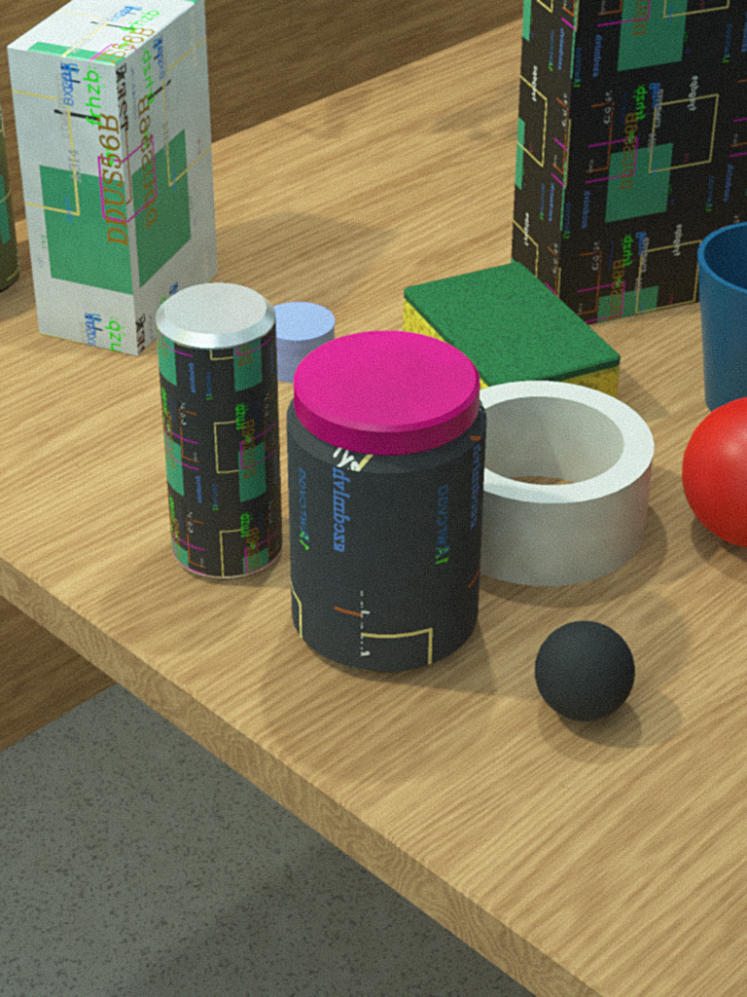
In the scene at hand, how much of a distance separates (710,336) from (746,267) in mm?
55

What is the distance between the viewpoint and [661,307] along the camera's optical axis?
3.669 feet

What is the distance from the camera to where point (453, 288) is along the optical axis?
3.480ft

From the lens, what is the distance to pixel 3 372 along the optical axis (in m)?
1.06

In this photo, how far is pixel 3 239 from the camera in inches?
43.82

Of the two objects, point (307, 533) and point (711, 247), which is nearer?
point (307, 533)

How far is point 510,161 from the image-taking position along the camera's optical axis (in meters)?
1.28

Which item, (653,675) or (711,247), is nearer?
(653,675)

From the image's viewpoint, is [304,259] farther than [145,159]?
Yes

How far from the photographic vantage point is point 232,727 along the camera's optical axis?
83.7cm

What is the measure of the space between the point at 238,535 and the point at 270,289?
10.97 inches

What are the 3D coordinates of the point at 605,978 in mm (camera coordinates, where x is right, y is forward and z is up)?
(86, 722, -178)

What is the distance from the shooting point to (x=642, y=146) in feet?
3.45

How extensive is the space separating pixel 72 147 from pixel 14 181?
0.54 m

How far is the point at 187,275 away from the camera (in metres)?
1.11

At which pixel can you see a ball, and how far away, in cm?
(585, 671), 80.9 cm

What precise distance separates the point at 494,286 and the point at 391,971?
740 mm

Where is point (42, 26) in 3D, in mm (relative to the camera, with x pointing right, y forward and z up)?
(-173, 1015, 246)
